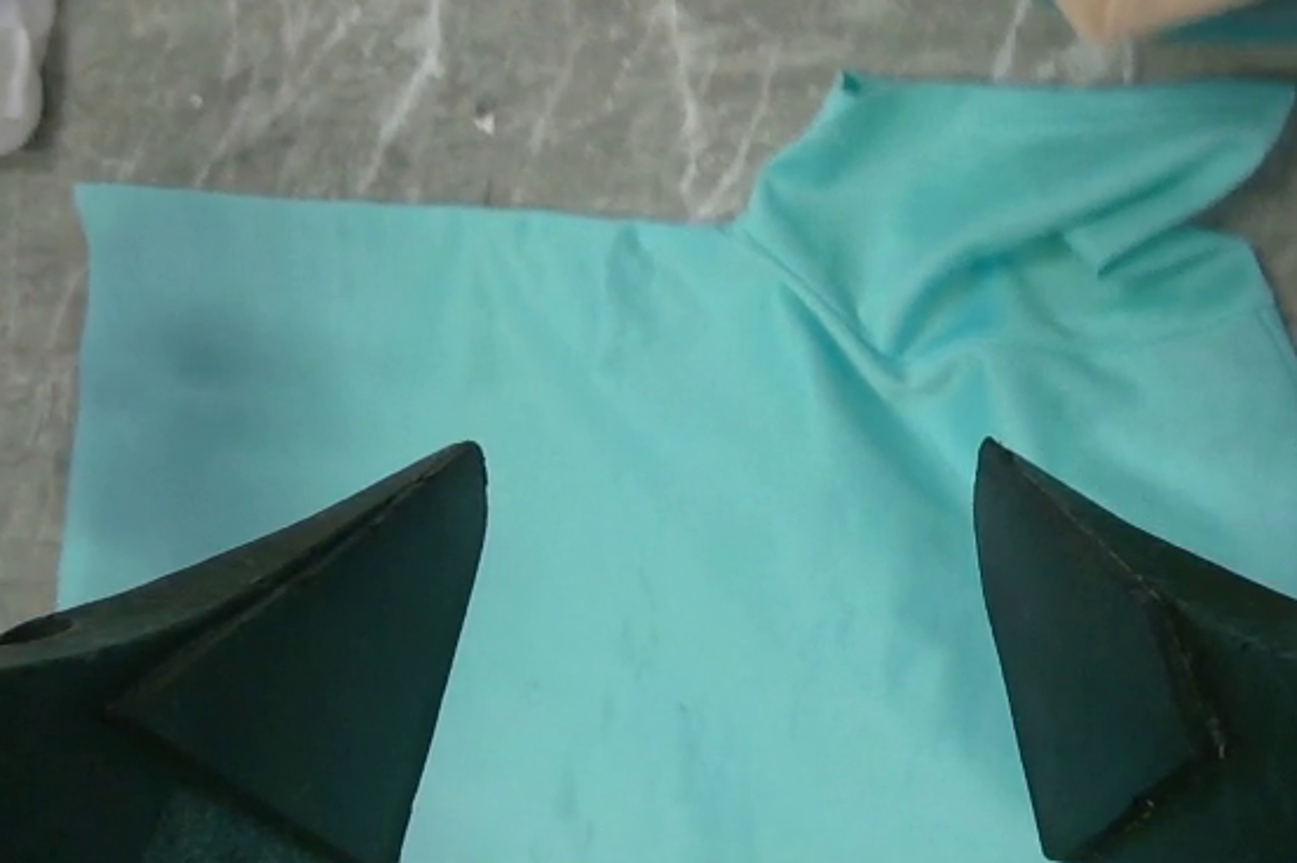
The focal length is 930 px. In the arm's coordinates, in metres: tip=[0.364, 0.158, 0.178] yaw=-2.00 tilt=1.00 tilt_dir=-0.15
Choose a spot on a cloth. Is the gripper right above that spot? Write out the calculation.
Cloth: pixel (725, 704)
Spot straight below the gripper: (947, 441)
Error right in the picture ≈ -0.079 m
Error up in the picture ≈ -0.093 m
Picture right, in the arm's axes = (cos(yaw), sin(yaw)) = (cos(-2.00), sin(-2.00)) = (-0.416, -0.909)
Picture up, in the arm's axes = (-sin(yaw), cos(yaw)) = (0.909, -0.416)
Move = error right × picture right + error up × picture up = -0.079 × (-0.416, -0.909) + (-0.093) × (0.909, -0.416) = (-0.052, 0.110) m
Target = tip + move = (0.364, 0.158) + (-0.052, 0.110) = (0.312, 0.268) m
Distance to move = √((-0.052)² + 0.110²) = 0.122 m
Lined up (within 0.02 m)? 0.122 ≥ 0.02, so no
